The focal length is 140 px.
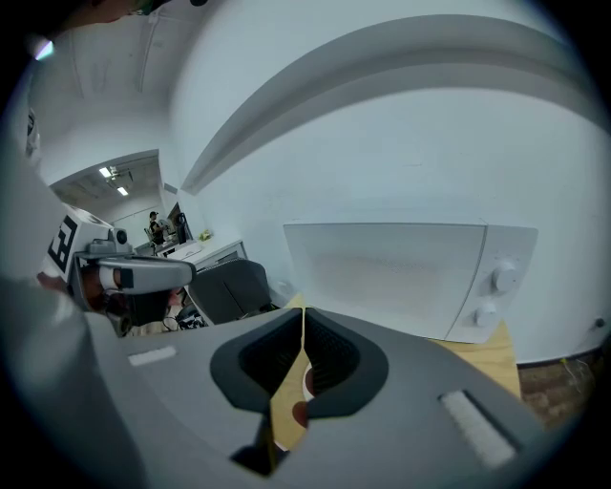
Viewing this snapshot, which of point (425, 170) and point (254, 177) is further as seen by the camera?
point (254, 177)

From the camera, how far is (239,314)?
2.471 feet

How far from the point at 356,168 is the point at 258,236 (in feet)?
2.569

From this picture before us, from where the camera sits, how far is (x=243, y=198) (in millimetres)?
951

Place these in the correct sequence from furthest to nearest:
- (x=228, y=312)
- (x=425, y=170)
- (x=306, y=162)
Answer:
1. (x=228, y=312)
2. (x=306, y=162)
3. (x=425, y=170)

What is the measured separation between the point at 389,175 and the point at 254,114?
2.296 feet

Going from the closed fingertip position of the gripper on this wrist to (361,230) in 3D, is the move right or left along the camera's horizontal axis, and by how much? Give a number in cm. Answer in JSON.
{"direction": "right", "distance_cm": 9.6}

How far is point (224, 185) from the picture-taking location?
106.0cm

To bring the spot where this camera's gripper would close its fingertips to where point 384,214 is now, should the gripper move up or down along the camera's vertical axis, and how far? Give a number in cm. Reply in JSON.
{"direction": "up", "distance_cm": 9.7}

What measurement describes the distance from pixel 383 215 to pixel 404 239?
60mm

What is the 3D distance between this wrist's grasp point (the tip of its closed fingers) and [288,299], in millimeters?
1075

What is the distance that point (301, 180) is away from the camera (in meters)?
0.632

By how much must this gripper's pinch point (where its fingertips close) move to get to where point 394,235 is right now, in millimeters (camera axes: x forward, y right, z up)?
(84, 138, 59)

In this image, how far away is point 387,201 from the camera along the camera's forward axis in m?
0.452

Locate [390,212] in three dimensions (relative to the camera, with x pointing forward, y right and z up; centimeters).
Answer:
(23.4, 15.5, 4.9)

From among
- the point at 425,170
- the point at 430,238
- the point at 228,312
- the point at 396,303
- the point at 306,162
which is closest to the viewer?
the point at 430,238

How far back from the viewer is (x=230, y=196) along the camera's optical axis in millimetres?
1054

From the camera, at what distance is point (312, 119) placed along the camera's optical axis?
488mm

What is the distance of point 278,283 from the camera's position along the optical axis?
42.60 inches

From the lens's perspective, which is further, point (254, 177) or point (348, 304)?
point (254, 177)

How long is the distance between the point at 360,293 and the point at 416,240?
15.0cm

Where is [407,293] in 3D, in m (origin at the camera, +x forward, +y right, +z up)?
(0.207, 0.175, -0.092)

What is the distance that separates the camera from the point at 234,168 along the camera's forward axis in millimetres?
900

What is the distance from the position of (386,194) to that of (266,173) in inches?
23.92

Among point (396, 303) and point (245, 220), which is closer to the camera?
point (396, 303)

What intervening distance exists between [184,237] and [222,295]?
5.226 feet

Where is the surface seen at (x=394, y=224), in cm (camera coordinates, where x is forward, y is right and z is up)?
(18.5, 12.8, 2.1)
